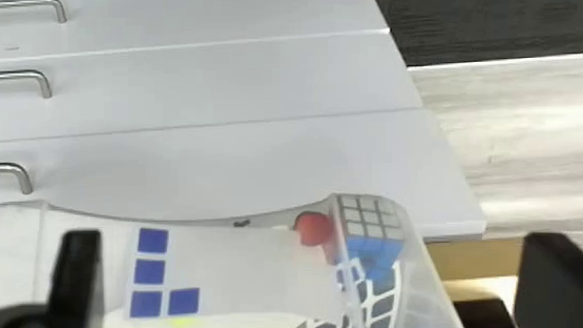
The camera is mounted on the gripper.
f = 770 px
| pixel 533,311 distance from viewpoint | 16.4 centimetres |
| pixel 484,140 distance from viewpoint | 157.6 centimetres |
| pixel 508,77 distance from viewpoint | 148.4 centimetres |
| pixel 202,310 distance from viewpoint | 36.5 centimetres |
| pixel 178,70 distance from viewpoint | 72.2 centimetres |
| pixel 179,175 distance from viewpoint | 59.5 centimetres |
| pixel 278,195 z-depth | 57.9 centimetres |
